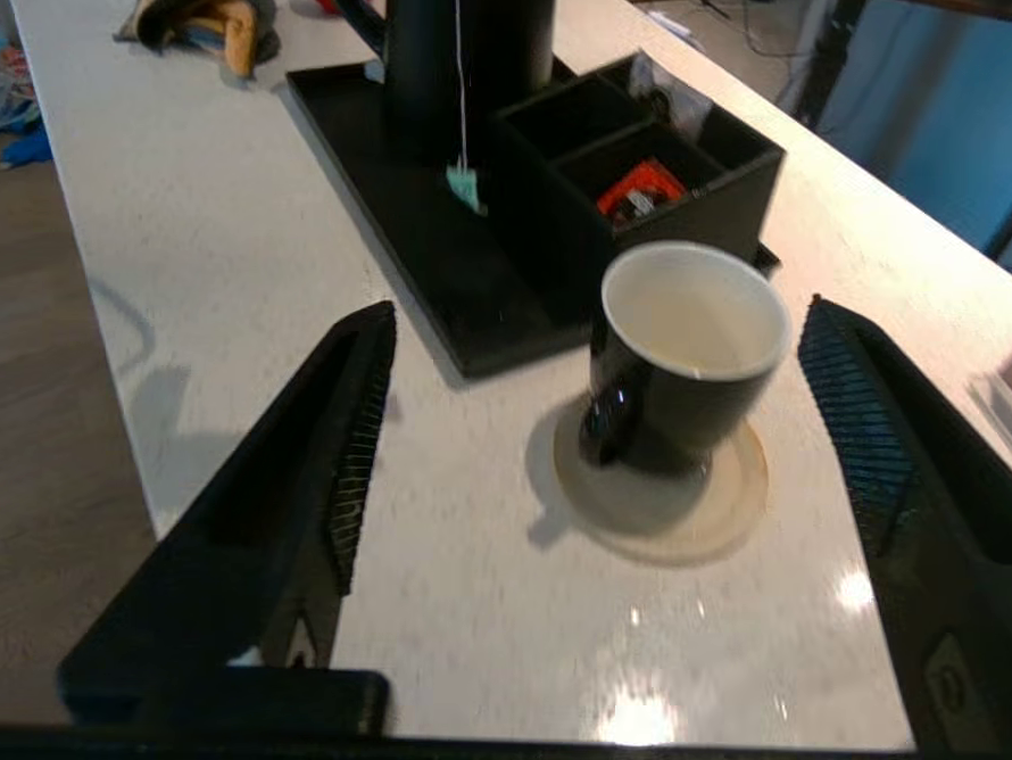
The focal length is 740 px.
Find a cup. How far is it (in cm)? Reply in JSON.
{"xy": [691, 323], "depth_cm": 34.5}
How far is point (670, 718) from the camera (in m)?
0.301
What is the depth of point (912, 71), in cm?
162.4
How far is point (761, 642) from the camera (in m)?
0.328
